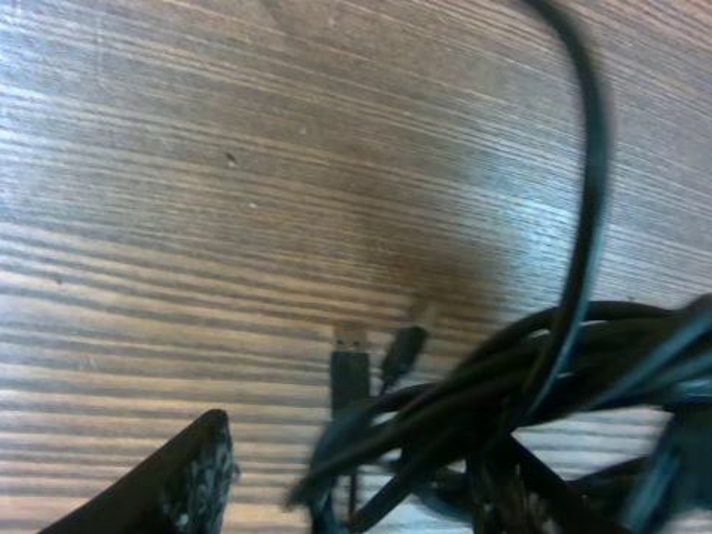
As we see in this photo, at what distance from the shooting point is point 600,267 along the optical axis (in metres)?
0.214

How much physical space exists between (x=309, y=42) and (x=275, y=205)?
2.13 inches

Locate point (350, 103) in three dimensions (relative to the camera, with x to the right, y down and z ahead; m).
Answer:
(-0.002, -0.056, 0.164)

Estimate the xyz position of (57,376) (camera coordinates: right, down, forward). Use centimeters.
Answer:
(-9.9, 3.6, 15.7)

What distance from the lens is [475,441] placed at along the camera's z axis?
9.0cm

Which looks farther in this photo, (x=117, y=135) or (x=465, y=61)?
(x=465, y=61)

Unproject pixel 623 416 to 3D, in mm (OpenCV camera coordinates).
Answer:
(136, 76, 243)

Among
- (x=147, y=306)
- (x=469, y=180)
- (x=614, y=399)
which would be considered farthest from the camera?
(x=469, y=180)

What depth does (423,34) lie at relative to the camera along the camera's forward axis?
166mm

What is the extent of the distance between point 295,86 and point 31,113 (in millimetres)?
78

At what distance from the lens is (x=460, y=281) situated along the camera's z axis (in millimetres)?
194

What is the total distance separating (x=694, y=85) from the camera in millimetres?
206

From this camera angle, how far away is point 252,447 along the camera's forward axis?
0.607 feet

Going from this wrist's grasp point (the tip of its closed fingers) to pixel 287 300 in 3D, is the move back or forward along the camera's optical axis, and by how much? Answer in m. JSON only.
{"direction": "forward", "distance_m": 0.080}

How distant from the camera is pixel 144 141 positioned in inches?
5.84

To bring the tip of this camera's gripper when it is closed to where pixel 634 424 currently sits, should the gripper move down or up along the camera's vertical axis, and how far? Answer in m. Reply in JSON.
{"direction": "down", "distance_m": 0.048}

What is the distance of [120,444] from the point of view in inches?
6.67

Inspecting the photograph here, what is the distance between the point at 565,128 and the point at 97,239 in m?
0.177

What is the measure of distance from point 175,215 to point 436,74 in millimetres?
103

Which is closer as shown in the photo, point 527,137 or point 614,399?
point 614,399

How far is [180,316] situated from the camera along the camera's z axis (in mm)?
165

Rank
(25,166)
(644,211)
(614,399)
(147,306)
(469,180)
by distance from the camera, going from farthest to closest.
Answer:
1. (644,211)
2. (469,180)
3. (147,306)
4. (25,166)
5. (614,399)

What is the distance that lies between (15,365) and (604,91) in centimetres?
23.7

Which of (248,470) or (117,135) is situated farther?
(248,470)

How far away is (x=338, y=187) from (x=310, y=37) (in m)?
0.049

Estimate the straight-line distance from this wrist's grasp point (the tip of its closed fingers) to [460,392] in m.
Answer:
0.024

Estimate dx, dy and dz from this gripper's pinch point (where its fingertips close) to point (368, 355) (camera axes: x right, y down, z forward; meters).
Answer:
(0.006, 0.001, 0.095)
